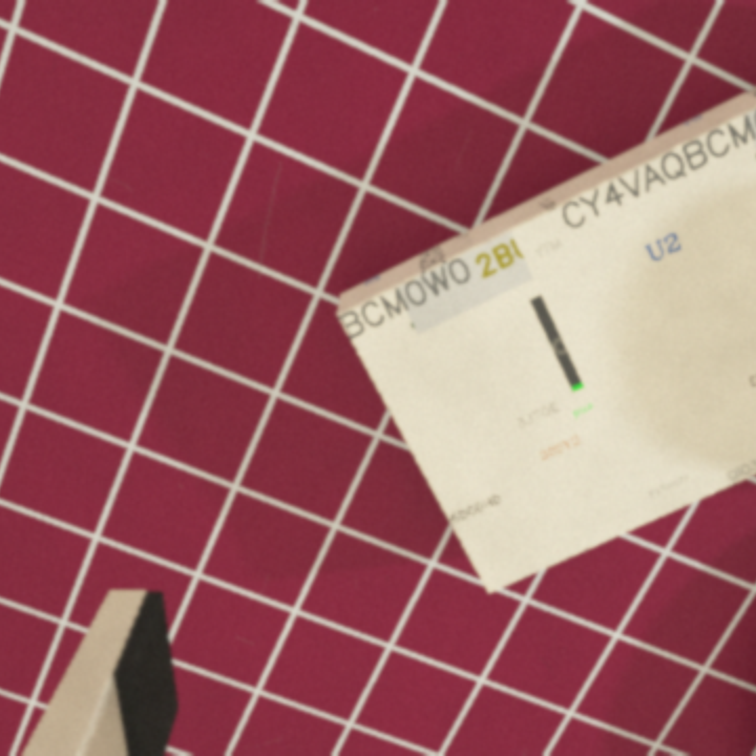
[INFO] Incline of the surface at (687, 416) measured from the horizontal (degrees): 0°
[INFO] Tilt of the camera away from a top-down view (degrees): 18°
